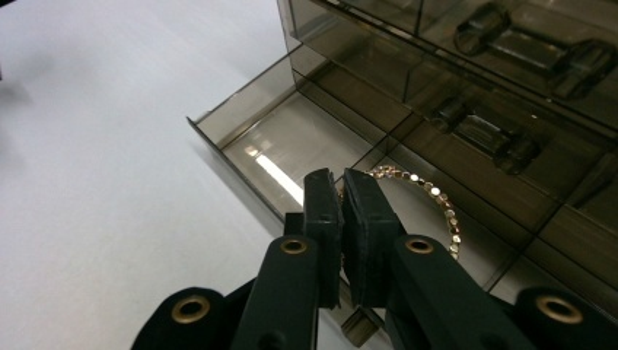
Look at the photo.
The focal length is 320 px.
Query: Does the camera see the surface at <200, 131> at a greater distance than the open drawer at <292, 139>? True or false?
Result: False
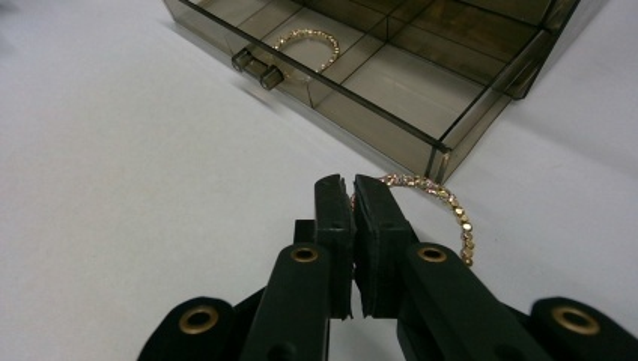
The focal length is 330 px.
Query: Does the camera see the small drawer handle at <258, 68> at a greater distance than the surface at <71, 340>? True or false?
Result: True
